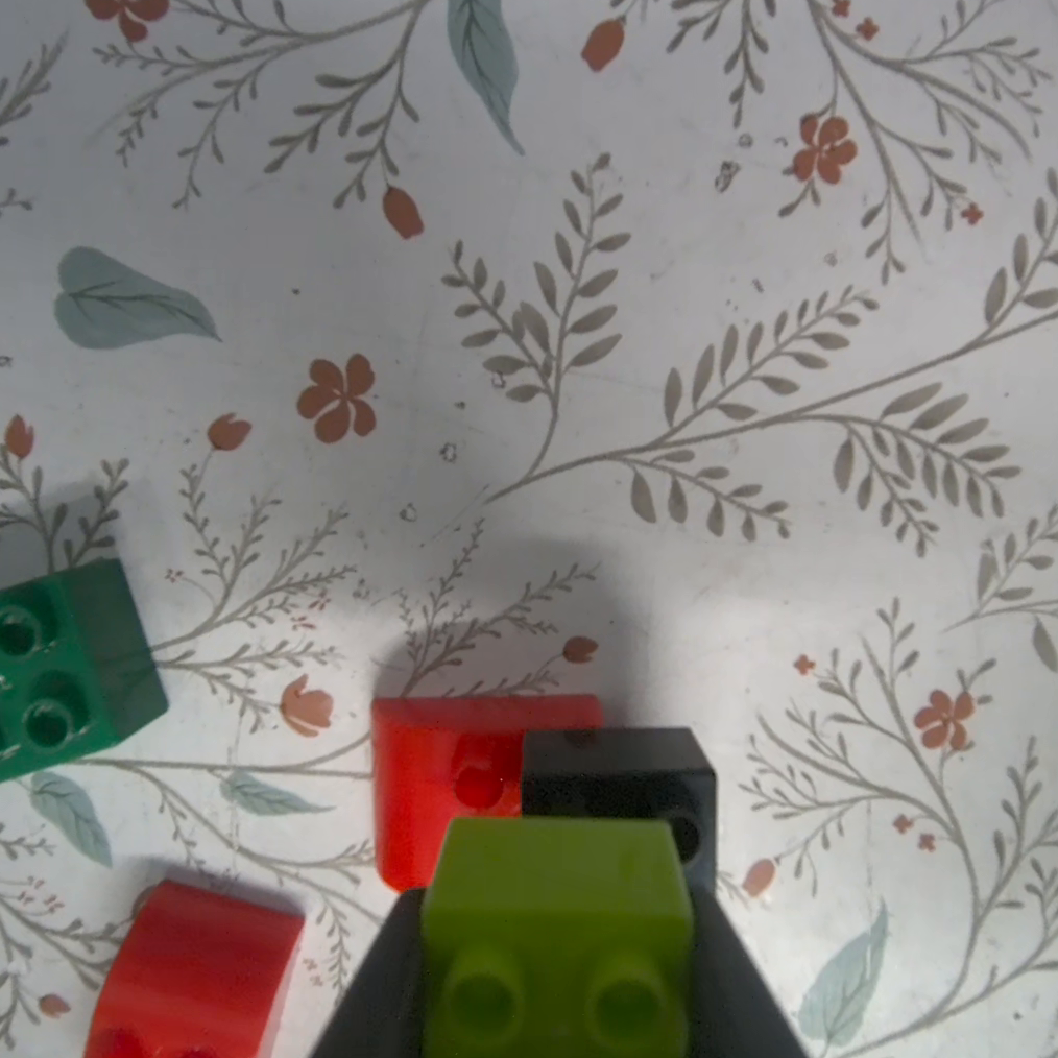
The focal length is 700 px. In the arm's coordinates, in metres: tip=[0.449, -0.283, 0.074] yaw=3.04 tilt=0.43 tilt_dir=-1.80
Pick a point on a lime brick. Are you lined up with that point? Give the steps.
Lime brick: at (554, 929)
Going straight down, the gripper lands at: (550, 920)
Gap right in the image ≈ 0.000 m
Gap up in the image ≈ 0.009 m
Image right, in the arm's axes = (cos(yaw), sin(yaw)) = (cos(3.04), sin(3.04)) = (-0.995, 0.101)
Image up, in the arm's axes = (-sin(yaw), cos(yaw)) = (-0.101, -0.995)
Move = gap right × image right + gap up × image up = 0.000 × (-0.995, 0.101) + 0.009 × (-0.101, -0.995) = (-0.001, -0.009) m
New position = tip + move = (0.449, -0.283) + (-0.001, -0.009) = (0.448, -0.292) m
Length of the move = √((-0.001)² + (-0.009)²) = 0.009 m
Lined up (within 0.02 m)? 0.009 < 0.02, so yes
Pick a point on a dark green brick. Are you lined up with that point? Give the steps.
Dark green brick: at (32, 676)
Going straight down, the gripper lands at: (550, 920)
Gap right in the image ≈ -0.092 m
Gap up in the image ≈ 0.024 m
Image right, in the arm's axes = (cos(yaw), sin(yaw)) = (cos(3.04), sin(3.04)) = (-0.995, 0.101)
Image up, in the arm's axes = (-sin(yaw), cos(yaw)) = (-0.101, -0.995)
Move = gap right × image right + gap up × image up = -0.092 × (-0.995, 0.101) + 0.024 × (-0.101, -0.995) = (0.089, -0.033) m
New position = tip + move = (0.449, -0.283) + (0.089, -0.033) = (0.538, -0.316) m
Length of the move = √(0.089² + (-0.033)²) = 0.095 m
Lined up (within 0.02 m)? 0.095 ≥ 0.02, so no
